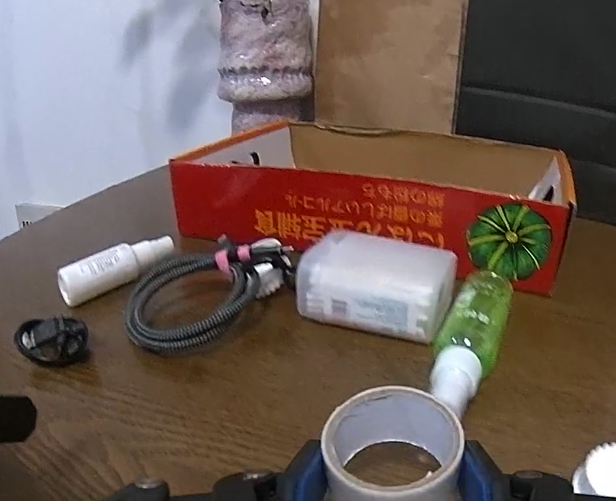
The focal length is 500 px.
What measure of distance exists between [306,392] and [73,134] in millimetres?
1030

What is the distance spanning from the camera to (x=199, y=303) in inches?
13.19

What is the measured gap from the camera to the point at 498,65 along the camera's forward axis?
50.2cm

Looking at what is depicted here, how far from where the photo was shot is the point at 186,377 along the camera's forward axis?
0.259 m

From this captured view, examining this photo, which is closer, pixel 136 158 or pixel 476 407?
pixel 476 407

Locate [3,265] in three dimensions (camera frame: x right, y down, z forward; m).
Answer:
(-0.312, 0.001, 0.436)

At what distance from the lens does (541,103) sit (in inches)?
19.36

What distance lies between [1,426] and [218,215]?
288 millimetres

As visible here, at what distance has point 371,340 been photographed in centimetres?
28.4

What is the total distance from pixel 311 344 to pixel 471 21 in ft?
1.384

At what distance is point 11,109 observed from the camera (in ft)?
3.725

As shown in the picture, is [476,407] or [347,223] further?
[347,223]

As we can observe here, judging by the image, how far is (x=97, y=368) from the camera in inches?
10.61

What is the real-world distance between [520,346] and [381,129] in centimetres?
42.0

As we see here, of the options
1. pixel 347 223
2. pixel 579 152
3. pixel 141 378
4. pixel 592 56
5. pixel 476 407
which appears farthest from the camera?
pixel 579 152

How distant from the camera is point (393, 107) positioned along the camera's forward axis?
616 mm

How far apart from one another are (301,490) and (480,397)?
16.1 centimetres

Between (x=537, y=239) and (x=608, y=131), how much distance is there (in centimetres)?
25.6

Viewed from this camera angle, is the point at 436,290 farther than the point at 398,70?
No

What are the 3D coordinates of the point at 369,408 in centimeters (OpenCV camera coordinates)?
(1.8, 4.8, 14.5)

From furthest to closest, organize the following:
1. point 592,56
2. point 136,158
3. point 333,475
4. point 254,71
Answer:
point 136,158
point 254,71
point 592,56
point 333,475

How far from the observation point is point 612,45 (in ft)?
1.410

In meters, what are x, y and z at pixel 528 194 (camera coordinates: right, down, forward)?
(0.243, -0.069, 0.517)
